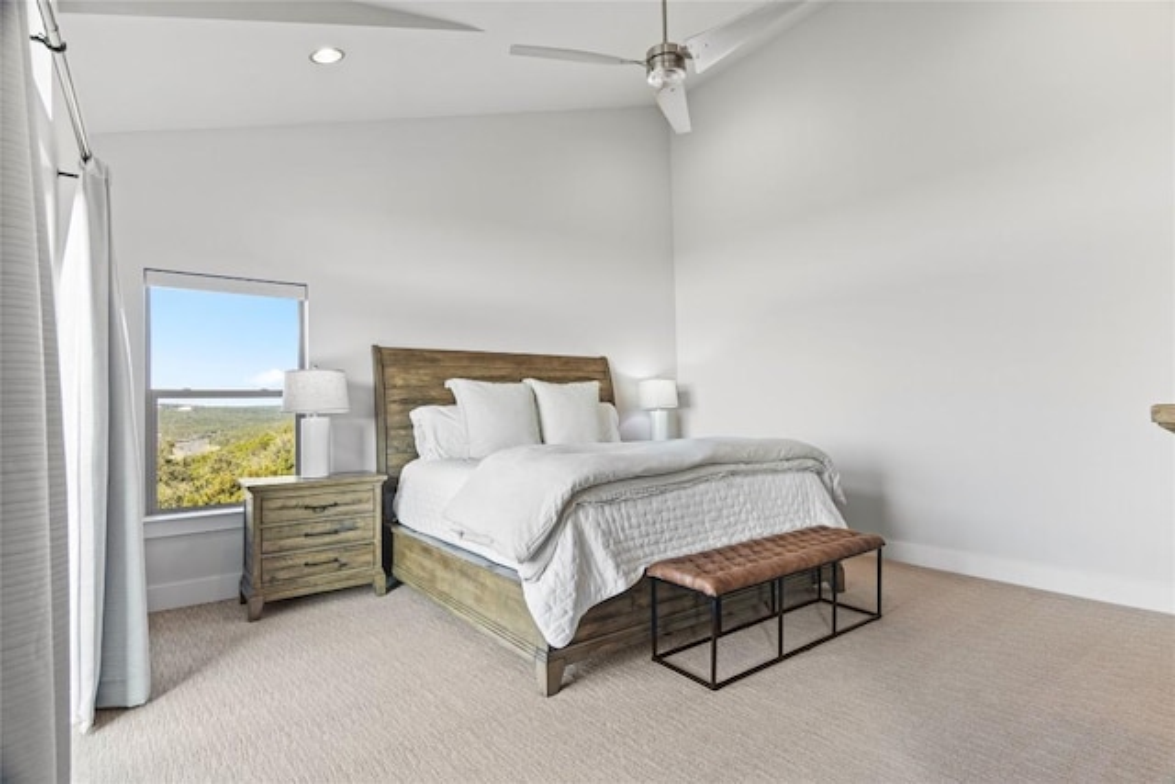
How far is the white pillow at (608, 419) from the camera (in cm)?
466.8
